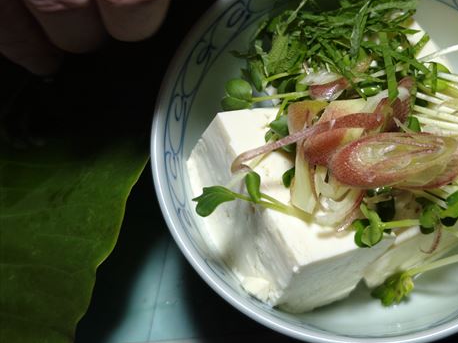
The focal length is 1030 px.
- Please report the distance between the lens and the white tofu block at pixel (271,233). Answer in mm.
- 280 mm.
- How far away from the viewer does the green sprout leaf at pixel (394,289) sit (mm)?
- 303 mm.
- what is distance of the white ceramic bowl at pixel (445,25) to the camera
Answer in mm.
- 321 mm.
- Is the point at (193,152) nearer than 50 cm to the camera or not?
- Yes.
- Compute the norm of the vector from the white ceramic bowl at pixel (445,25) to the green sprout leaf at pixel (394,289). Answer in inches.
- 3 in.
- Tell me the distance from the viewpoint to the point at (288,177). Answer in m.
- 0.28 m.
